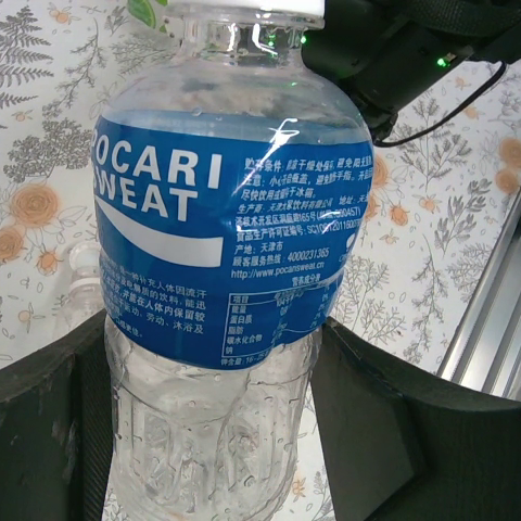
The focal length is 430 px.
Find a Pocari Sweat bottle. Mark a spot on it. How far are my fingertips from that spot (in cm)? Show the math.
Where the fingertips would meet: pixel (215, 315), depth: about 14.9 cm
Pocari Sweat bottle: pixel (233, 156), depth: about 7.1 cm
Forward = object depth - fingertip depth = 7.1 - 14.9 = -7.8 cm
Right of the fingertips: about 0.2 cm
Down from the fingertips: about -3.6 cm
Straight-line distance = sqrt(forward^2 + right^2 + down^2) = sqrt((-7.8)^2 + 0.2^2 + (-3.6)^2) = 8.6 cm
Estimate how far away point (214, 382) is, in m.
0.10
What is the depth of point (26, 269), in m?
0.35
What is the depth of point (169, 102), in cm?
7.8
